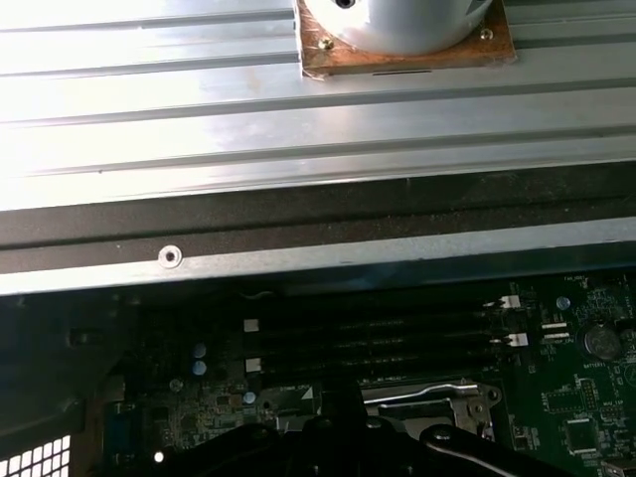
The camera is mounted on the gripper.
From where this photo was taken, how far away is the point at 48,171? approximately 0.268 metres
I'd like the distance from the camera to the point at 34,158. approximately 0.270 metres
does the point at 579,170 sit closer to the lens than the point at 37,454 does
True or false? true
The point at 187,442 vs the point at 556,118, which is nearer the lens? the point at 187,442
